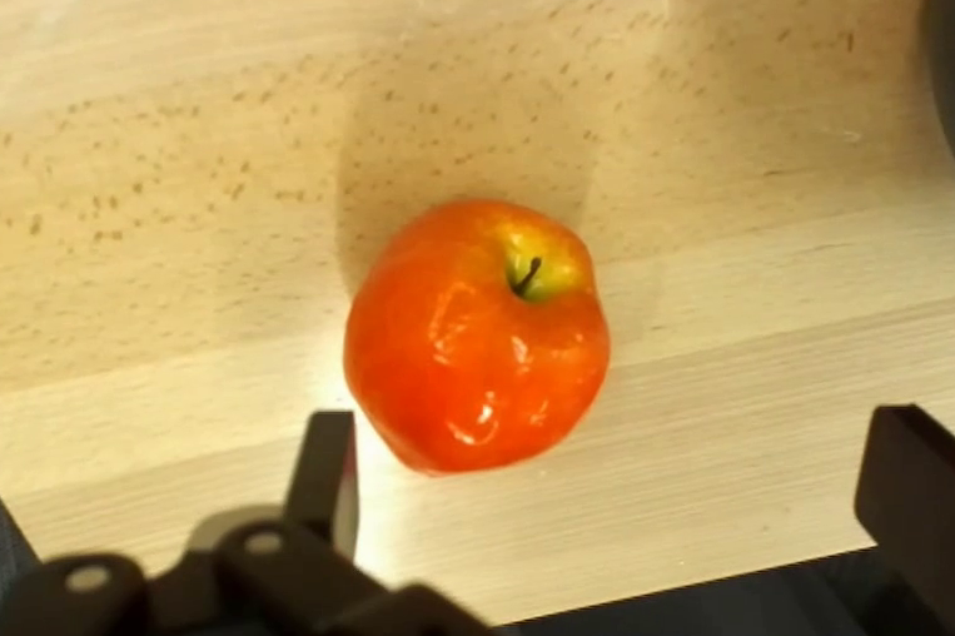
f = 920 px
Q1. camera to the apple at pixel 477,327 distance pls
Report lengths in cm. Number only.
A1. 23.7

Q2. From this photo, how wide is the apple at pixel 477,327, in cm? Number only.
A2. 7.2

